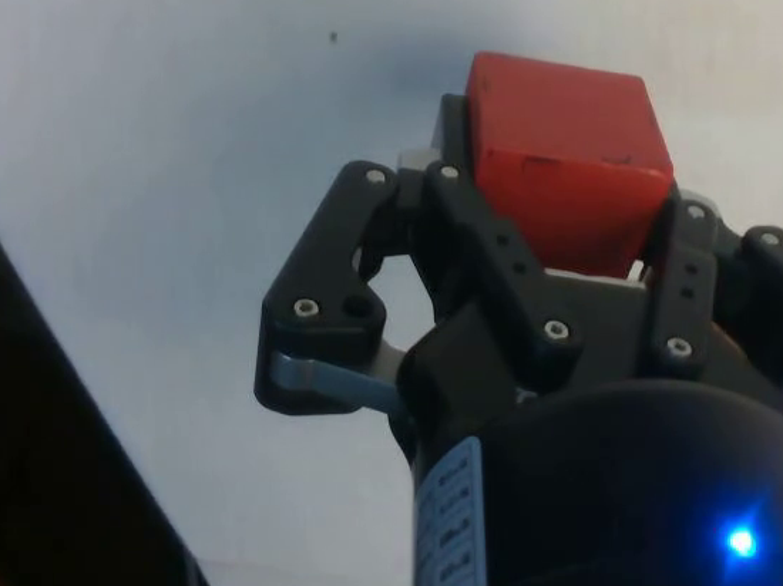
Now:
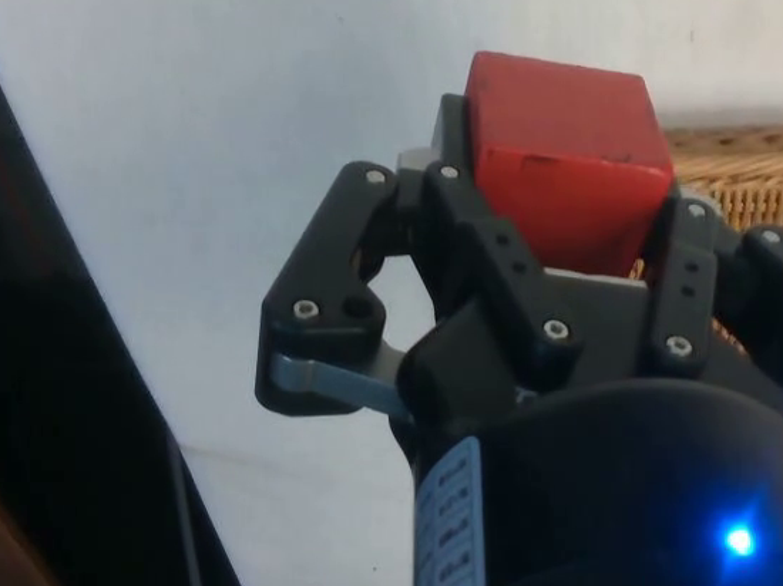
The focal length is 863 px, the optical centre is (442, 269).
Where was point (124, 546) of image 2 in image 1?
out of view
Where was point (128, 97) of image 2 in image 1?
[150, 281]
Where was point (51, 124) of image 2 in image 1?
[71, 306]
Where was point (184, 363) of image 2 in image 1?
[207, 505]
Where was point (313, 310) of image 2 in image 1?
moved
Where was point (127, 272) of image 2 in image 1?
[149, 429]
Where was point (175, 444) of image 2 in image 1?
[199, 572]
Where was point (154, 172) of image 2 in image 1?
[176, 344]
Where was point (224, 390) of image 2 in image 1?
[248, 526]
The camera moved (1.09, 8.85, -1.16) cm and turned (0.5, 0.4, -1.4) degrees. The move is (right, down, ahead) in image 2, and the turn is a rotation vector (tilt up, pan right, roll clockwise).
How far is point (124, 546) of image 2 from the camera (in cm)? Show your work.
Same point in image 1: out of view, so can't triangulate
Depth ≈ 117.5 cm
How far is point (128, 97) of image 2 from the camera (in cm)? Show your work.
Same point in image 1: (150, 281)
Lens distortion: small
With the camera's turn undone = (150, 281) rotated by (-0.5, -0.4, 1.4) degrees = (143, 281)
Parallax in y = 281 - 97 = 184 px
Pixels from centre = 281 - 269 = 12 px
Depth = (focal length · move down - pixels from centre · move ahead) / parallax = (863 · 8.85 - 12 · (-1.16)) / 184 = (7637.55 - (-13.92)) / 184 = 7651.47 / 184 = 41.6 cm
